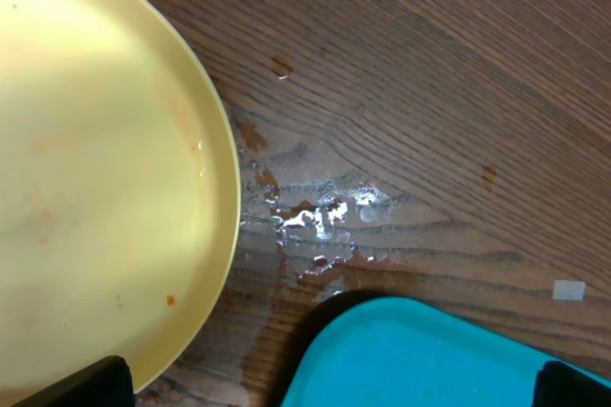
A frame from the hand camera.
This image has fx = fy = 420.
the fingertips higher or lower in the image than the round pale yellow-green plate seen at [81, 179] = lower
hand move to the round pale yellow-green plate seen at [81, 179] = left by 10.4 cm; up by 1.7 cm; forward by 9.3 cm
